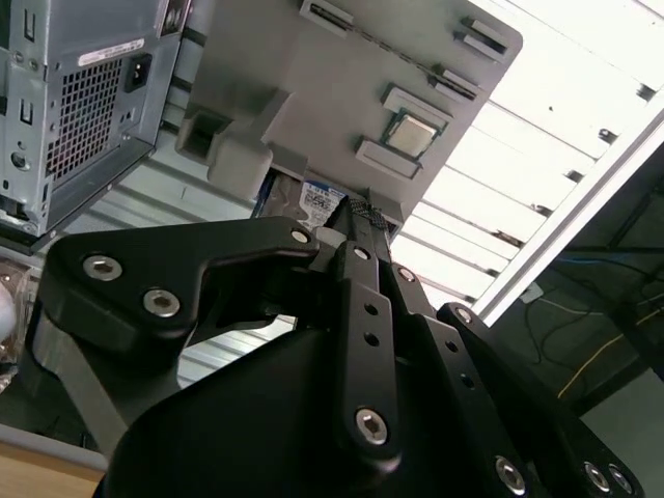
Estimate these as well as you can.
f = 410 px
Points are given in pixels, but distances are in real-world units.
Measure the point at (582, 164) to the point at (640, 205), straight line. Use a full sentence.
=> Taking depth into account, the point at (582, 164) and the point at (640, 205) are 110.8 cm apart.
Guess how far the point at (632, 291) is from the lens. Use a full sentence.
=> The point at (632, 291) appears at a camera distance of 138.1 cm.
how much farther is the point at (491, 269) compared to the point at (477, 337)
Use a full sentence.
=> The camera's distance to the point at (491, 269) is greater than its distance to the point at (477, 337) by 31.8 cm.
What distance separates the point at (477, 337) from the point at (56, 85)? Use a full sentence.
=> The actual distance between the point at (477, 337) and the point at (56, 85) is close to 20.3 cm.
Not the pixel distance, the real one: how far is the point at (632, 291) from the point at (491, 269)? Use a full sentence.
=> The distance of the point at (632, 291) from the point at (491, 269) is about 128.9 cm.
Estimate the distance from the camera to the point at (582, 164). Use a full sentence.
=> The point at (582, 164) has a depth from the camera of 36.2 cm.
